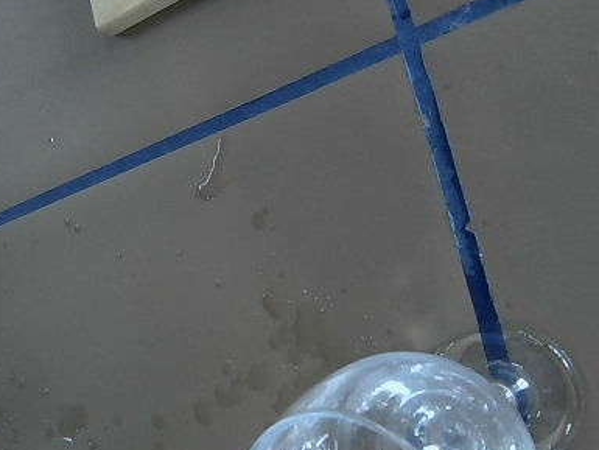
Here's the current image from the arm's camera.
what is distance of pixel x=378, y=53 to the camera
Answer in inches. Its depth is about 15.5 in.
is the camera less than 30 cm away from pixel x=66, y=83 No
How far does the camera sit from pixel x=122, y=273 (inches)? 18.5 in, roughly.
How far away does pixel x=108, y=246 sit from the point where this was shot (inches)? Pixel x=108, y=246 sits about 18.8 in away.
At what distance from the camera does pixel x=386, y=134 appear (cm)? 39.0 cm from the camera.
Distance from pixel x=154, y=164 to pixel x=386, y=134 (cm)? ~15.7 cm
